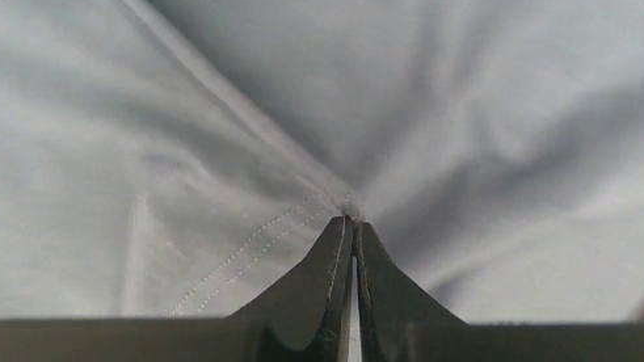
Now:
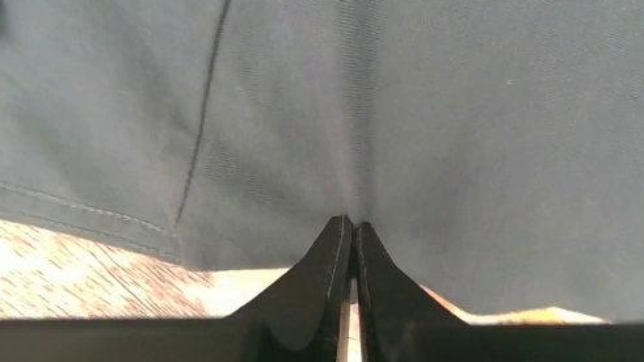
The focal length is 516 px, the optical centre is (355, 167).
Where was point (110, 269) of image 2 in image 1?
out of view
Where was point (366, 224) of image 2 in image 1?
on the gripper
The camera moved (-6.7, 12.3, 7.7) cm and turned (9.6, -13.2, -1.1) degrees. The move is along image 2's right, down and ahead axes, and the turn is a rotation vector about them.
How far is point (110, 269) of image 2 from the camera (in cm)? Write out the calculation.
Match in image 1: out of view, so can't triangulate
Estimated depth ≈ 16.3 cm
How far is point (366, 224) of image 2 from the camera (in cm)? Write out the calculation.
Match in image 1: it moves with the camera, so can't triangulate
Estimated depth ≈ 13.8 cm
